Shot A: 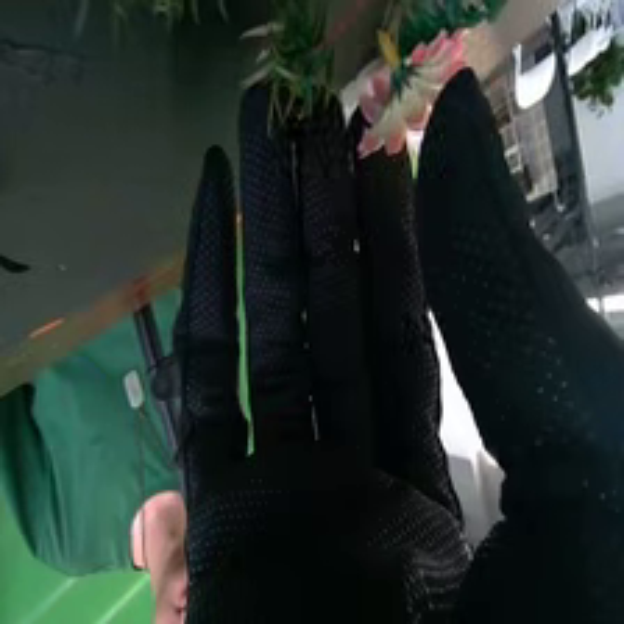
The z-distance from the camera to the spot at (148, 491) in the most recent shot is 684 millimetres.
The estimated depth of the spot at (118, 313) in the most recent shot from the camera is 310 millimetres.
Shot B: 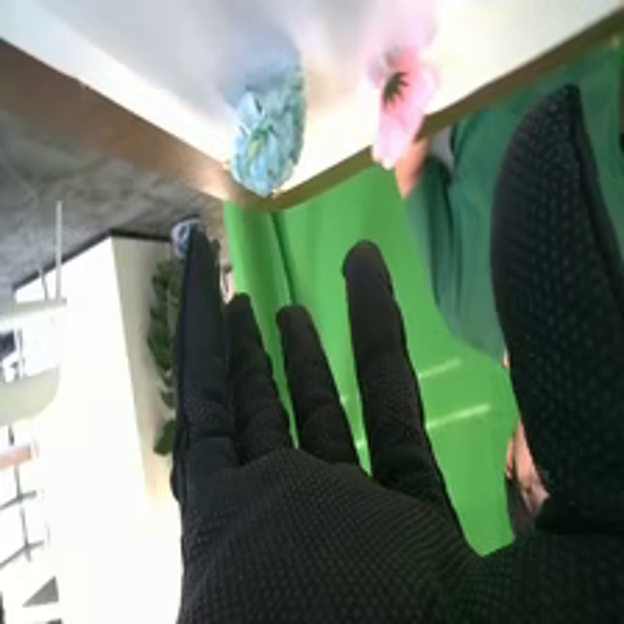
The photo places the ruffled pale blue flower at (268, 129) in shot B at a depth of 152 millimetres.
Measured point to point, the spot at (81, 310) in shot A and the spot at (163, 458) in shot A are 530 millimetres apart.
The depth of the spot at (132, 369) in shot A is 685 millimetres.
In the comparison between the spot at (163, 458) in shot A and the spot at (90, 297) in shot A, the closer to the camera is the spot at (90, 297) in shot A.
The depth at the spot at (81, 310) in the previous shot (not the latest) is 231 millimetres.
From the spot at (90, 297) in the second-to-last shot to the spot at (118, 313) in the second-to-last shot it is 95 millimetres.
